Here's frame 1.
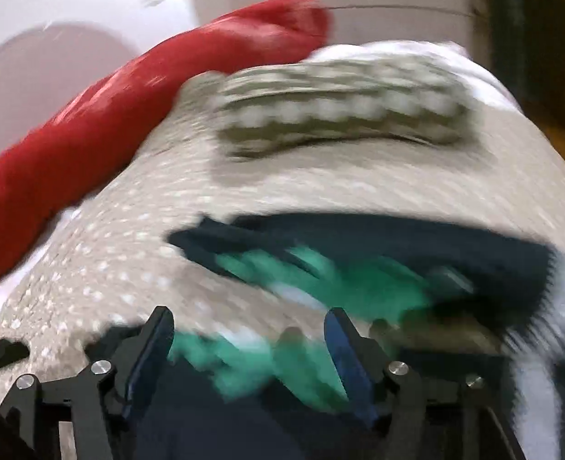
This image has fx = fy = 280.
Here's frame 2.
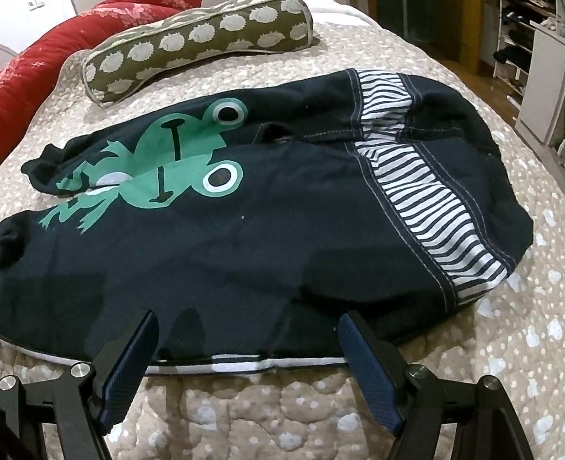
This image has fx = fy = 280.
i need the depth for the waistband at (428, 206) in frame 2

0.146 meters

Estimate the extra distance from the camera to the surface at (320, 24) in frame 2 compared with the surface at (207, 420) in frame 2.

0.419 meters

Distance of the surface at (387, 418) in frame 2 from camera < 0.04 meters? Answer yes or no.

No

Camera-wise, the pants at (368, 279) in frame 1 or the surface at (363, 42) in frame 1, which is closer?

The pants at (368, 279) in frame 1

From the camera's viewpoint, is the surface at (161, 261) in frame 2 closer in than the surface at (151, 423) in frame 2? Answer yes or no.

No

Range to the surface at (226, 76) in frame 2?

0.346 meters

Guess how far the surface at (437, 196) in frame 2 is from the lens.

0.145 meters

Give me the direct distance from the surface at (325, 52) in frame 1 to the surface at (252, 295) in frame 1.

1.100 meters

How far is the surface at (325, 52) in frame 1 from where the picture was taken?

0.982 meters

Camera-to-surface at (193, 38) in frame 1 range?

0.591 meters

